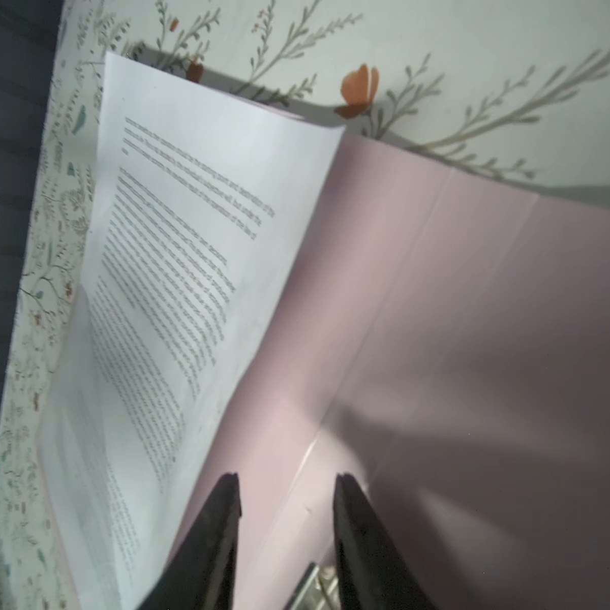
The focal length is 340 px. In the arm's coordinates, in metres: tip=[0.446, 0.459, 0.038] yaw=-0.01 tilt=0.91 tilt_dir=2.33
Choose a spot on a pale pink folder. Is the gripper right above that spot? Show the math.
Pale pink folder: at (529, 357)
Going straight down, the gripper lands at: (325, 473)
Error right in the picture ~ 0.057 m
Error up in the picture ~ 0.035 m
Picture right, in the arm's axes = (cos(yaw), sin(yaw)) = (cos(-0.01), sin(-0.01)) = (1.000, -0.010)
Picture up, in the arm's axes = (-sin(yaw), cos(yaw)) = (0.010, 1.000)
Move = error right * picture right + error up * picture up = 0.057 * (1.000, -0.010) + 0.035 * (0.010, 1.000) = (0.057, 0.034) m
Goal = tip + move = (0.446, 0.459) + (0.057, 0.034) = (0.503, 0.493) m
Distance to move = sqrt(0.057**2 + 0.034**2) = 0.066 m
Lined up (within 0.02 m)? 0.066 >= 0.02, so no
